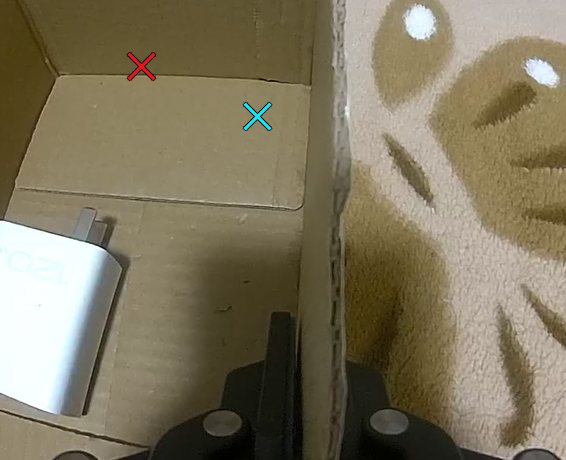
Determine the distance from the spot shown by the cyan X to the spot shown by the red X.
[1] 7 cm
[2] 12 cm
[1] 7 cm
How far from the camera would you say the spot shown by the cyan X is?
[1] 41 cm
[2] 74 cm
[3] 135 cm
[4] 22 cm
[4] 22 cm
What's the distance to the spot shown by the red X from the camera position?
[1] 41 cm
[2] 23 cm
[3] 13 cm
[2] 23 cm
